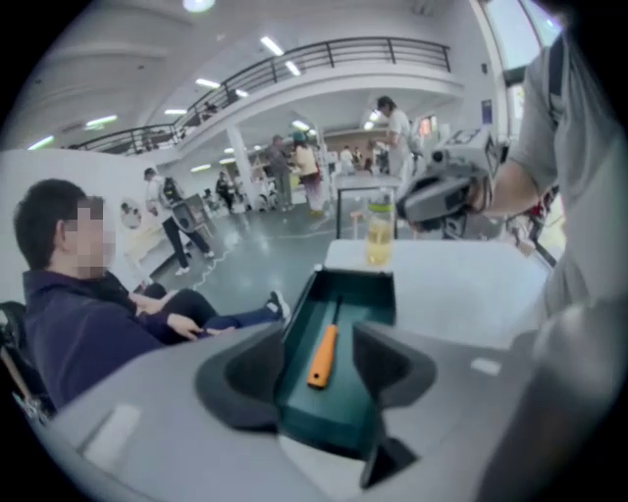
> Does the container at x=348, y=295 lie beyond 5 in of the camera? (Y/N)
Y
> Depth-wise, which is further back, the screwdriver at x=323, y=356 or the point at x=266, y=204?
the point at x=266, y=204
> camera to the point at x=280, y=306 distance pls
102.9 cm
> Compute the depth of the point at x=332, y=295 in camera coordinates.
30.3 cm
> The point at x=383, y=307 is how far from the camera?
25.7 cm
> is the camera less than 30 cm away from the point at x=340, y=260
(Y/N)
N
